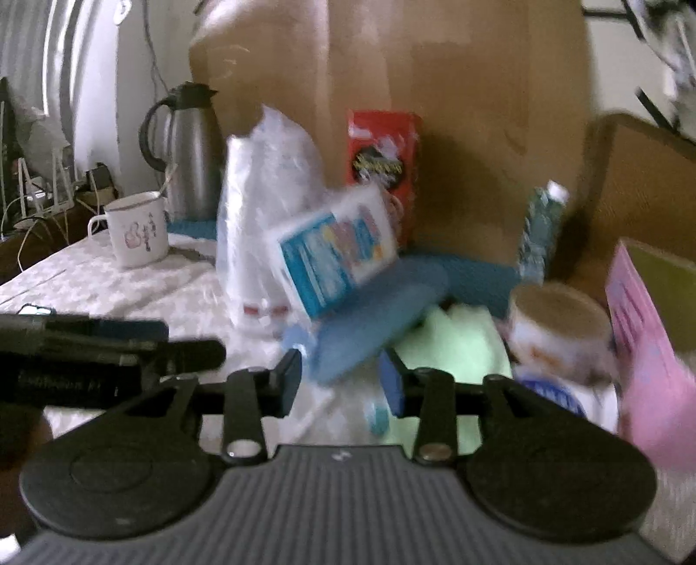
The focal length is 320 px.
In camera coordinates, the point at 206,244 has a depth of 43.1 centimeters.
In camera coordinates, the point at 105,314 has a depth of 25.8 centimeters.
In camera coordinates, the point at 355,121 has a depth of 37.1 centimeters.
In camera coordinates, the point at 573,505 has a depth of 3.3 centimeters.
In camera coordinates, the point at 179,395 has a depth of 7.5 centimeters.
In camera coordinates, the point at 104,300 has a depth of 28.7 centimeters.
